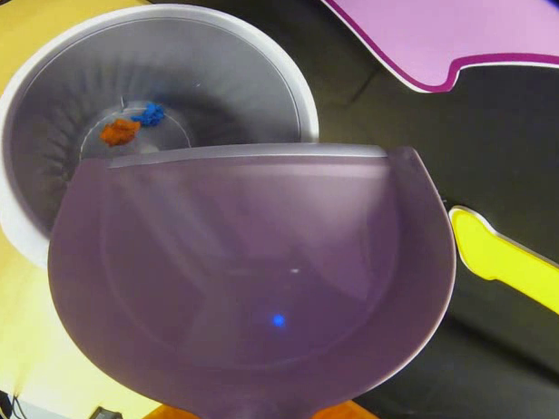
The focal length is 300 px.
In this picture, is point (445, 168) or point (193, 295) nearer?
point (193, 295)

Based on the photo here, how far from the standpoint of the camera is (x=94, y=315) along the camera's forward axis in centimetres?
10.9

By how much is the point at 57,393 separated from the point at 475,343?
874 mm

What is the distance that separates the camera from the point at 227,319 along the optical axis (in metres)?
0.14

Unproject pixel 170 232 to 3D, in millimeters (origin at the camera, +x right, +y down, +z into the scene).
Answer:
(-63, 14, 158)

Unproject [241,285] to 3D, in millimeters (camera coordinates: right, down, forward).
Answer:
(-21, 48, 156)

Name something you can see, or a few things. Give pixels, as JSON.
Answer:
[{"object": "blue scrap", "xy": [149, 113]}, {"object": "orange scrap", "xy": [119, 131]}, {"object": "white ribbed garbage bin", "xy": [33, 219]}]

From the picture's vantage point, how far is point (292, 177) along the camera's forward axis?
6.43 inches

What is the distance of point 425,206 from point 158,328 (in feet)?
0.54

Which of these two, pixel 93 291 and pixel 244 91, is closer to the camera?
pixel 93 291

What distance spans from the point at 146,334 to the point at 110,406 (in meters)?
0.47

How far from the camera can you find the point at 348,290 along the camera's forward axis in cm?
15.3

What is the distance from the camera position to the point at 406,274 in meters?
0.14

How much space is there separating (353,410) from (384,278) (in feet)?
0.28

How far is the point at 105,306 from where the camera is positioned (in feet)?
0.40

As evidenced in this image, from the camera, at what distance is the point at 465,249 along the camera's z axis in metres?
0.32

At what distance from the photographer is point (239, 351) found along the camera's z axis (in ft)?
0.44

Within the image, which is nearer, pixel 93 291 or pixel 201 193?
pixel 93 291
